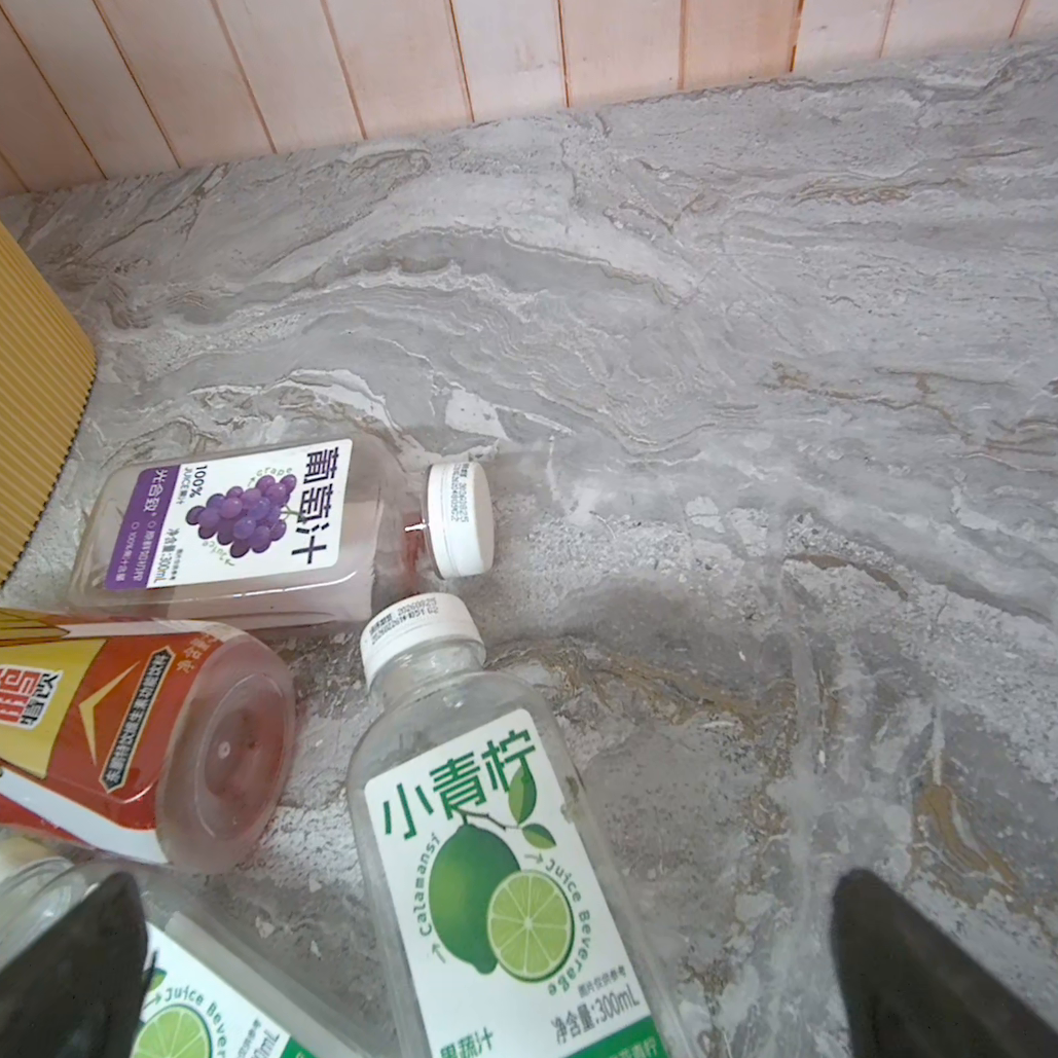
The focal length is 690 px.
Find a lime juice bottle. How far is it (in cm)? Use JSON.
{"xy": [544, 1040], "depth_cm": 16.2}
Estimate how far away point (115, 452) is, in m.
0.348
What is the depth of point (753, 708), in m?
0.227
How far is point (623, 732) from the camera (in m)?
0.231
